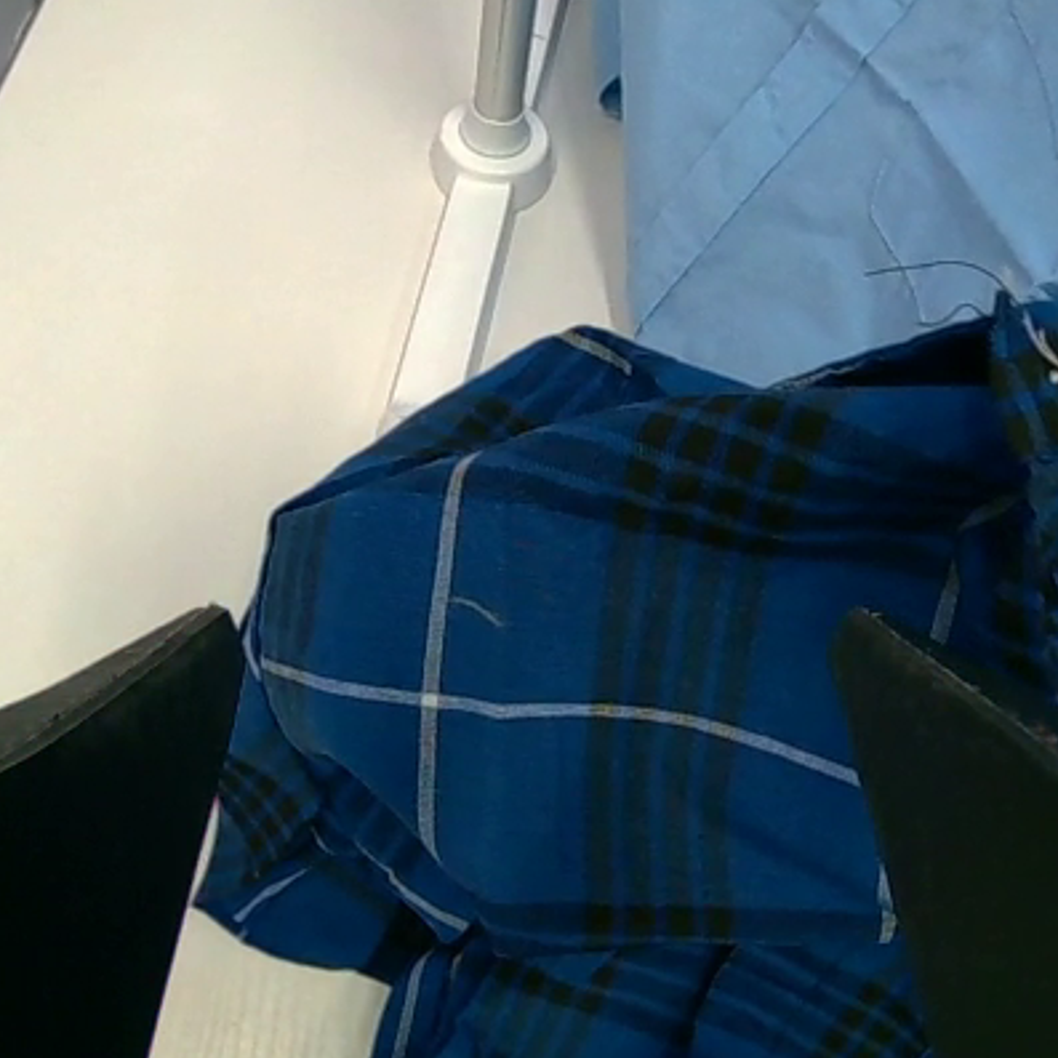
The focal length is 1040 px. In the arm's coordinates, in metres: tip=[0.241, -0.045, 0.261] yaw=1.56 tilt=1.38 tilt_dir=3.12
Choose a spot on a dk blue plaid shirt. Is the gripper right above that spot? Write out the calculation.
Dk blue plaid shirt: at (539, 779)
Going straight down, the gripper lands at: (515, 802)
Error right in the picture ≈ 0.005 m
Error up in the picture ≈ 0.004 m
Picture right, in the arm's axes = (cos(yaw), sin(yaw)) = (cos(1.56), sin(1.56)) = (0.011, 1.000)
Picture up, in the arm's axes = (-sin(yaw), cos(yaw)) = (-1.000, 0.011)
Move = error right · picture right + error up · picture up = 0.005 · (0.011, 1.000) + 0.004 · (-1.000, 0.011) = (-0.004, 0.005) m
Target = tip + move = (0.241, -0.045) + (-0.004, 0.005) = (0.237, -0.040) m
Distance to move = √((-0.004)² + 0.005²) = 0.006 m
Lined up (within 0.02 m)? 0.006 < 0.02, so yes
